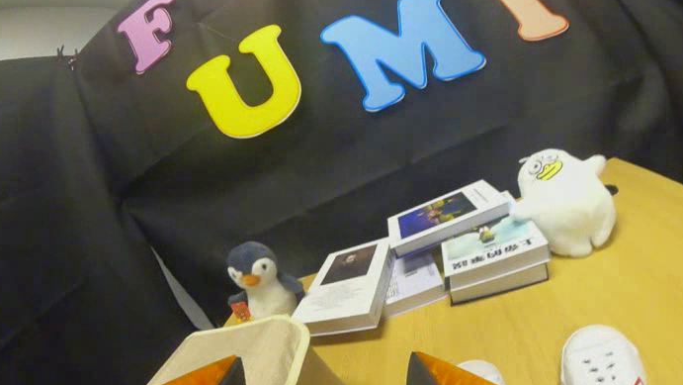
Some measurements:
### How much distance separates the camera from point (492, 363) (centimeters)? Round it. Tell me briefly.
Point (492, 363) lies at roughly 33 centimeters from the camera.

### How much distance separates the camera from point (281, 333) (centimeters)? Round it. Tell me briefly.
Point (281, 333) lies at roughly 36 centimeters from the camera.

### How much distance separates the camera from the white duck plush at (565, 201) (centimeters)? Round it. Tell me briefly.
The white duck plush at (565, 201) lies at roughly 42 centimeters from the camera.

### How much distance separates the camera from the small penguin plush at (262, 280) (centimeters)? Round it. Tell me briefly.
The small penguin plush at (262, 280) lies at roughly 61 centimeters from the camera.

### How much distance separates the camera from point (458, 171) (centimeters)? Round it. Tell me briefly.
Point (458, 171) lies at roughly 84 centimeters from the camera.

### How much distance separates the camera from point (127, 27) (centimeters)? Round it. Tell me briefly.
Point (127, 27) lies at roughly 84 centimeters from the camera.

